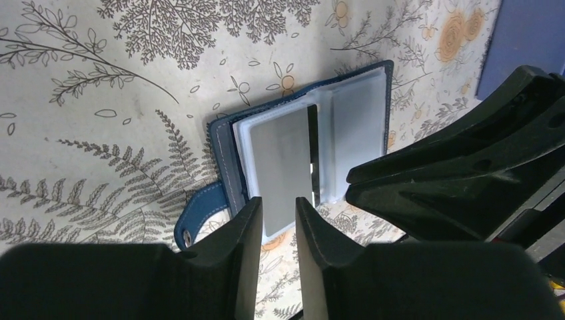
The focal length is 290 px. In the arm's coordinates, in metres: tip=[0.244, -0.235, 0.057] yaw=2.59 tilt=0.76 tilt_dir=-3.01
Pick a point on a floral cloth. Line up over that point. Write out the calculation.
Floral cloth: at (126, 70)
Going straight down, the gripper lands at: (246, 174)
Offset right in the image ≈ -0.051 m
Offset up in the image ≈ 0.064 m
Image right, in the arm's axes = (cos(yaw), sin(yaw)) = (cos(2.59), sin(2.59)) = (-0.852, 0.524)
Image up, in the arm's axes = (-sin(yaw), cos(yaw)) = (-0.524, -0.852)
Move = offset right × image right + offset up × image up = -0.051 × (-0.852, 0.524) + 0.064 × (-0.524, -0.852) = (0.010, -0.081) m
Target = tip + move = (0.244, -0.235) + (0.010, -0.081) = (0.254, -0.316) m
Distance to move = √(0.010² + (-0.081)²) = 0.082 m
Lined up before the move (within 0.02 m)? 0.082 ≥ 0.02, so no
